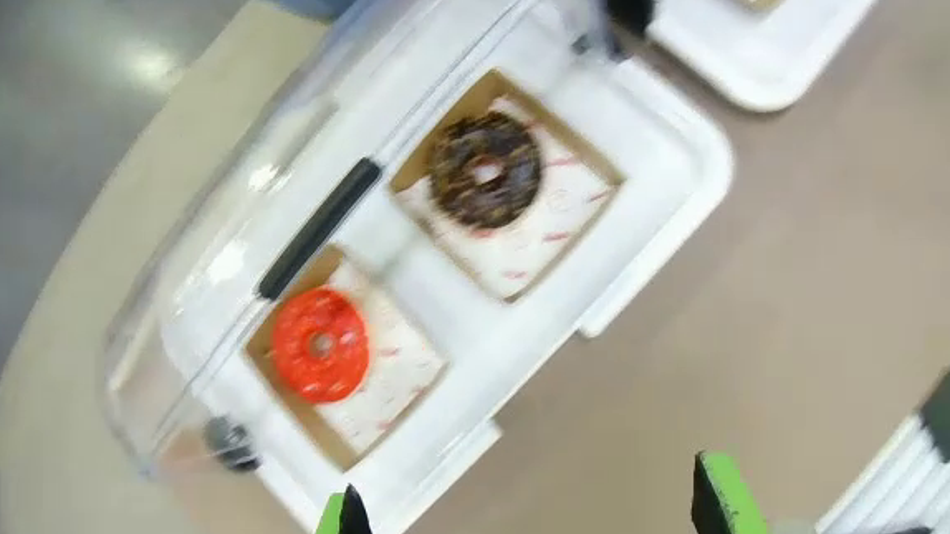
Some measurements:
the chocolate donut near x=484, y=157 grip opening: 8.7 cm
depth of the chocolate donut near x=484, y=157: 45.9 cm
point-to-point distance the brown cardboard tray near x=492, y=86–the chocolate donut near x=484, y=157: 6.1 cm
